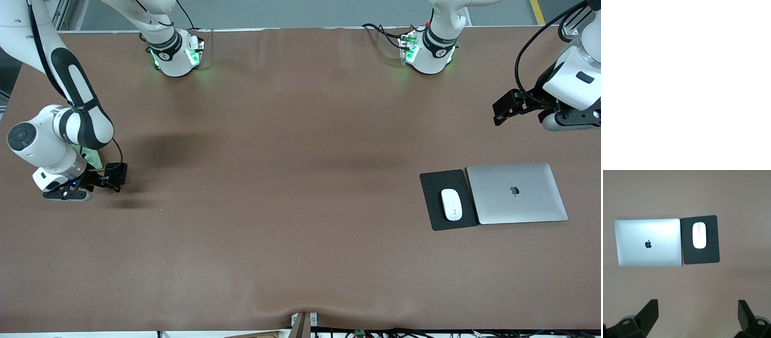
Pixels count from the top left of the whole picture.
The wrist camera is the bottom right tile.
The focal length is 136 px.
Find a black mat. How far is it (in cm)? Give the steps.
Location: (710, 255)
Endpoints: (698, 216), (701, 263)
Span in pixels = sqrt((701 - 698)^2 + (263 - 216)^2) = 47 px
True span ≈ 20.6 cm
Distance = focal length * true span / span in pixels = 136 * 20.6 / 47 = 59.6 cm
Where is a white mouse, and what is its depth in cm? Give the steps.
Location: (699, 235)
Endpoints: (699, 222), (699, 248)
Span in pixels = 248 - 222 = 26 px
True span ≈ 11.3 cm
Distance = focal length * true span / span in pixels = 136 * 11.3 / 26 = 59.1 cm
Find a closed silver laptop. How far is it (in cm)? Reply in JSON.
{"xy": [647, 243], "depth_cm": 61.0}
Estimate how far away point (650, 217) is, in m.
0.602
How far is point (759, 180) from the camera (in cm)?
55.4
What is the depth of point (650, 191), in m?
0.585
